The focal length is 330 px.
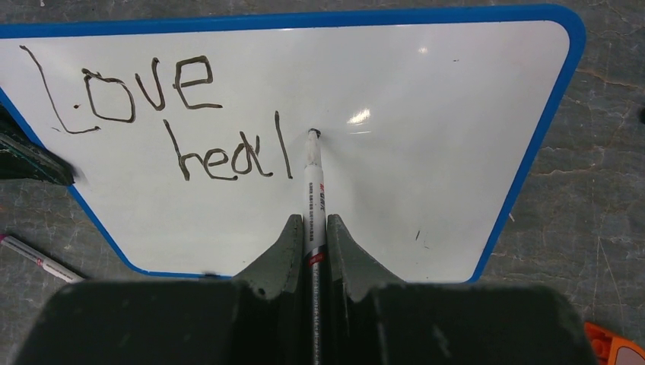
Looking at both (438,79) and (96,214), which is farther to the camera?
(96,214)

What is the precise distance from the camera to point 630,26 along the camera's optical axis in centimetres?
29.7

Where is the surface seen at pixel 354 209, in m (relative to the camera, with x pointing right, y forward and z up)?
(0.022, 0.216, -0.017)

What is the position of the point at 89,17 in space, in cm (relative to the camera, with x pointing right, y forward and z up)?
(-24.1, 33.8, 17.3)

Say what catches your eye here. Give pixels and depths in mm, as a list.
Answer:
- marker (312, 174): 145 mm

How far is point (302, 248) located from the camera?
0.106 meters

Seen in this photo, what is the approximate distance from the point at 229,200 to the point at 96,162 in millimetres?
87

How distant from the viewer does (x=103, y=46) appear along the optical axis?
0.157m

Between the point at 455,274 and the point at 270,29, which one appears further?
the point at 455,274

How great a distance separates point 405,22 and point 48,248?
389mm

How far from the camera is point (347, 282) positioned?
76 millimetres

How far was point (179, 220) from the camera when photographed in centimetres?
24.0

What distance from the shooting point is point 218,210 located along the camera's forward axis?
0.229 m

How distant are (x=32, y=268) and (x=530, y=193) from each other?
49.0 centimetres

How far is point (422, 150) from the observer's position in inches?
7.12

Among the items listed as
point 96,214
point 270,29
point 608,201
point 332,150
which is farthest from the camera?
point 608,201

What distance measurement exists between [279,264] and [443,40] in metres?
0.118

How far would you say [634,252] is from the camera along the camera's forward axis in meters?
0.287
